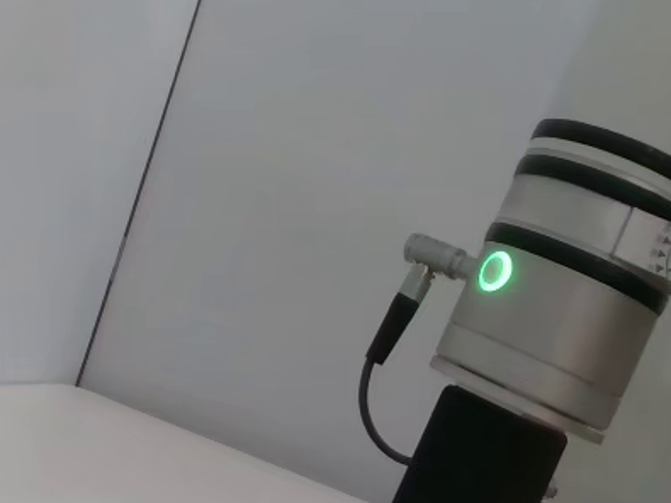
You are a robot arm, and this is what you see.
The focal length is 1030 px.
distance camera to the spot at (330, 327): 36.6 inches.
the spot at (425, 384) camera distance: 35.5 inches.
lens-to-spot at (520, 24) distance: 35.8 inches.
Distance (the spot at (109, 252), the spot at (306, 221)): 7.4 inches.
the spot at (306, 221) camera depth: 37.1 inches.
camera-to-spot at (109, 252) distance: 38.1 inches.
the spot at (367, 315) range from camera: 36.2 inches.
